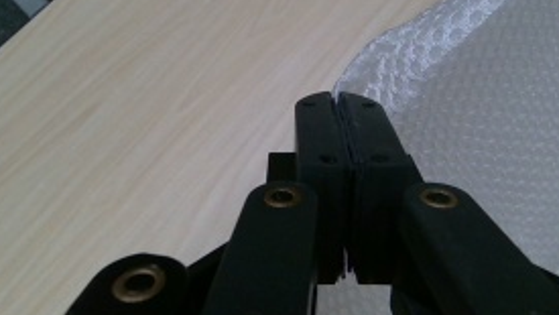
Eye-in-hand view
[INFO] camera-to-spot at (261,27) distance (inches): 12.5
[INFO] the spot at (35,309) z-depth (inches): 11.0
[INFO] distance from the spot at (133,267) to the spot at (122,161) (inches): 9.9
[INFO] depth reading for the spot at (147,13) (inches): 13.6
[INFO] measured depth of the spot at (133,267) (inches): 2.6
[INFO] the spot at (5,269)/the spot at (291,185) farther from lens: spot at (5,269)
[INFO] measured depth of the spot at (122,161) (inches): 11.9
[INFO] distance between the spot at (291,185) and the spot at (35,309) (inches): 10.4
